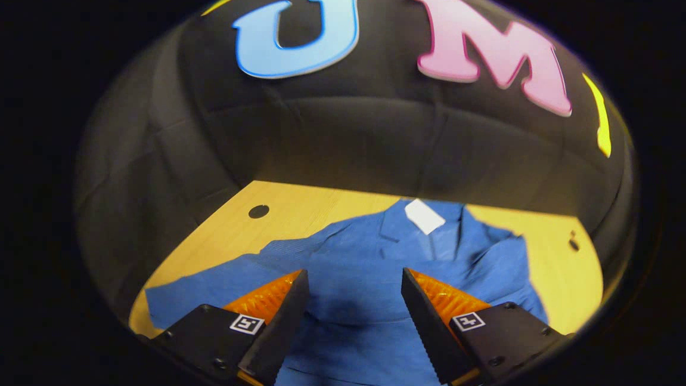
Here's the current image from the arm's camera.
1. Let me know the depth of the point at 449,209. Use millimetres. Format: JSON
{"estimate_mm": 376}
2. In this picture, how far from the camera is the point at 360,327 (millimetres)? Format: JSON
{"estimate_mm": 183}
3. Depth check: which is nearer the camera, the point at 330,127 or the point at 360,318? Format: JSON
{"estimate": "point at 360,318"}
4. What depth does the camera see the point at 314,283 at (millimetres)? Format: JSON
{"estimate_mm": 245}
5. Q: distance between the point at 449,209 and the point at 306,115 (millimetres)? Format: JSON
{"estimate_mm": 390}
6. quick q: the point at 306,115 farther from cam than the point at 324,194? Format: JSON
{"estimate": false}
